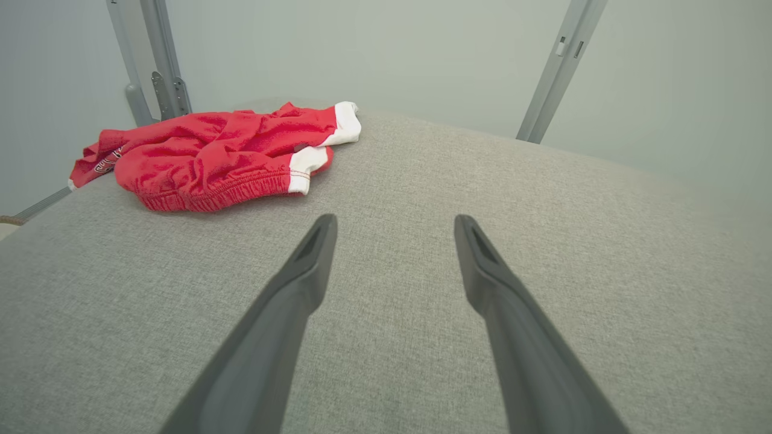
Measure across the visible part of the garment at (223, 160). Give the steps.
Physical span ≈ 25.7 cm
Opposite edges: (69, 176), (331, 149)
Apparent span = √((331 - 69)² + (176 - 149)²) = 263 px
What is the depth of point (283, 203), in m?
0.245
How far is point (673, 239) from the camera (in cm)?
28.0
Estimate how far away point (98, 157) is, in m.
0.266
